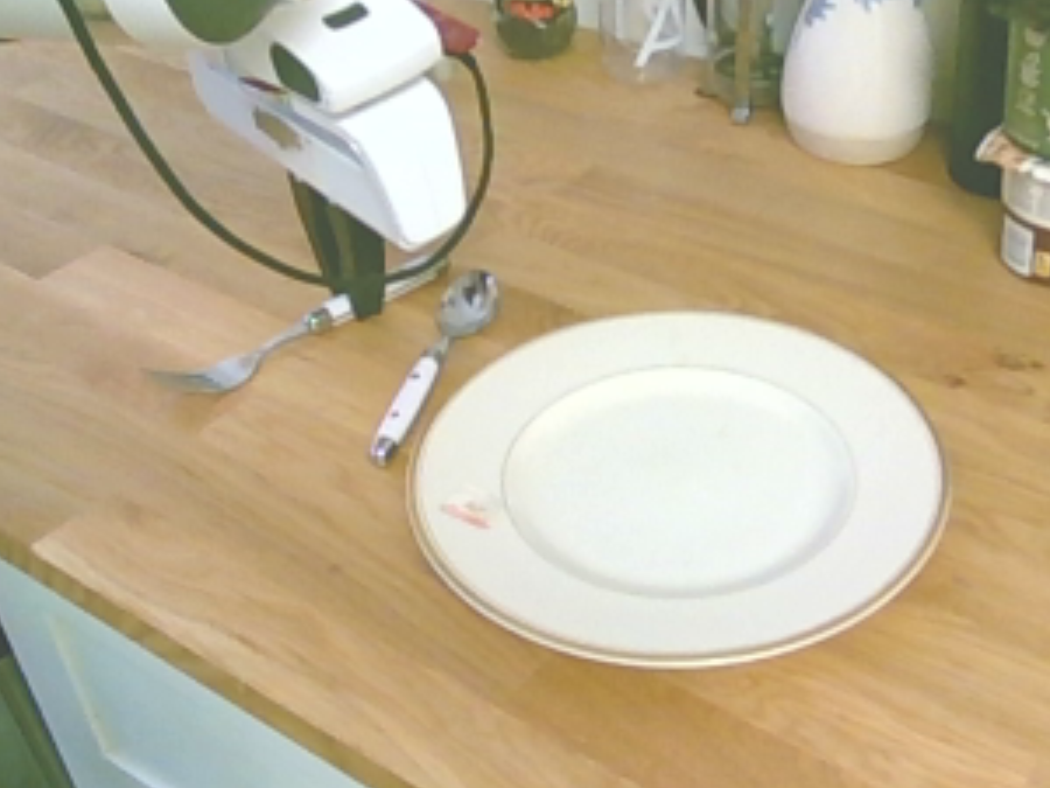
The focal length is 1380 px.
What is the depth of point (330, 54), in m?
0.613
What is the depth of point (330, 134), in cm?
66.8
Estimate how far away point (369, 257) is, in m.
0.753
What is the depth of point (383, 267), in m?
0.768
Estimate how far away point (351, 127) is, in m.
0.624
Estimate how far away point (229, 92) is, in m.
0.727
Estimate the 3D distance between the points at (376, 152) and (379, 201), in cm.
3.7
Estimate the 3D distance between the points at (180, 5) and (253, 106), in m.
0.197
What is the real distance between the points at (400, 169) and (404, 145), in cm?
1.1
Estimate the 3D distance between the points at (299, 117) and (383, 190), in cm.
7.9
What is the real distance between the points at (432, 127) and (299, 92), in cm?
6.1
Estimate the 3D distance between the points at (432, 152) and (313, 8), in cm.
8.1
